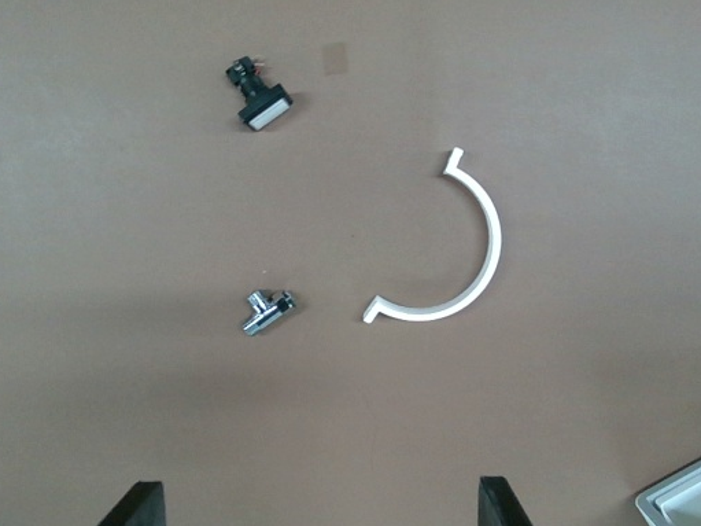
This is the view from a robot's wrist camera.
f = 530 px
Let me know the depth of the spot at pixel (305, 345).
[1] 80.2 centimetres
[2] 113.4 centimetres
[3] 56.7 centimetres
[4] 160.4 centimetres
[3]

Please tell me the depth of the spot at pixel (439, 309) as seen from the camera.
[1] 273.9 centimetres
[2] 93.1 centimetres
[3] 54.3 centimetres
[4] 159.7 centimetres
[3]

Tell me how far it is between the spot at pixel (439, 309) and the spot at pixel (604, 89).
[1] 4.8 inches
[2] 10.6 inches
[2]

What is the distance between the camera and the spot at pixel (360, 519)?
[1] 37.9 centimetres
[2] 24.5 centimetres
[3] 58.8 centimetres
[3]

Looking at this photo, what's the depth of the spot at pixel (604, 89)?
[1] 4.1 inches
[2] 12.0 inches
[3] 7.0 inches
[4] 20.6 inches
[4]

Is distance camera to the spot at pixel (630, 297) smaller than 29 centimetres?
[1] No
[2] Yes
[1]

